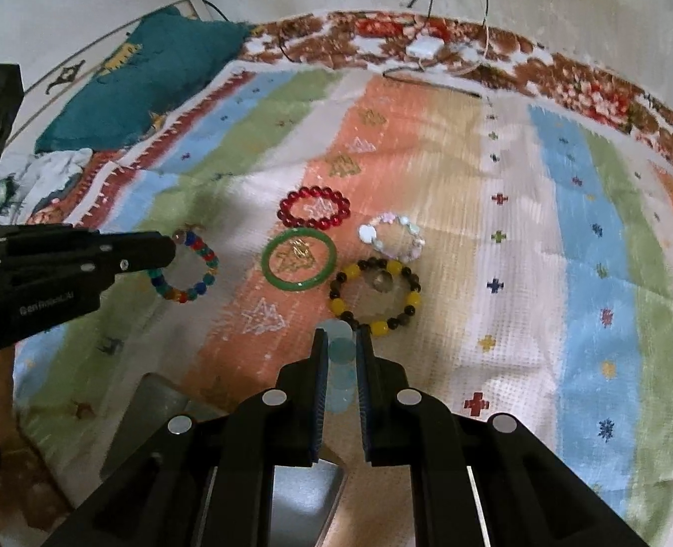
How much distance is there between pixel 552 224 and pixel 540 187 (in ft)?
0.20

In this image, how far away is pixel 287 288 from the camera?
278 millimetres

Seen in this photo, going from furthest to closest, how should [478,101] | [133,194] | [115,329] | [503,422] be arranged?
[478,101] → [133,194] → [115,329] → [503,422]

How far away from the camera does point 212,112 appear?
0.51 meters

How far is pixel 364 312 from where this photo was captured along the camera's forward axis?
260 millimetres

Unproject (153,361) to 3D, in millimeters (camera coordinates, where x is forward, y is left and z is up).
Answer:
(239, 168, -81)

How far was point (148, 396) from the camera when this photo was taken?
15.8 centimetres

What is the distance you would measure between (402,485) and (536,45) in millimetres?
985

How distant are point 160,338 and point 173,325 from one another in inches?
0.75

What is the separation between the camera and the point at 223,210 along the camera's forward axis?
342 mm

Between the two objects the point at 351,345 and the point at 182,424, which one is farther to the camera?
the point at 351,345

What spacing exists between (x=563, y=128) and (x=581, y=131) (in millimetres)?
55

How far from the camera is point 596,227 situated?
0.28 metres

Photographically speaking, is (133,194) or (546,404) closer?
(546,404)

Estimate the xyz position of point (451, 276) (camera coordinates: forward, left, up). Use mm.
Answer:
(271, -107, -3)

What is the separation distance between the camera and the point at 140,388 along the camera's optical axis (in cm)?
16.0

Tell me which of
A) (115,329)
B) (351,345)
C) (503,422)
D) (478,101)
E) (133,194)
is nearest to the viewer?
(503,422)

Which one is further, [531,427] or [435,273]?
[435,273]

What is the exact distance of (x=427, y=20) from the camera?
2.074 ft

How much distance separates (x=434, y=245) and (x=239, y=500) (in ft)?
0.92

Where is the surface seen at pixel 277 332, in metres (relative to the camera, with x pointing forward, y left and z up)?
(0.253, 0.050, -0.050)

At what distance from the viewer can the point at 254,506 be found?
1.80 inches

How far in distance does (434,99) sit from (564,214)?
311 mm
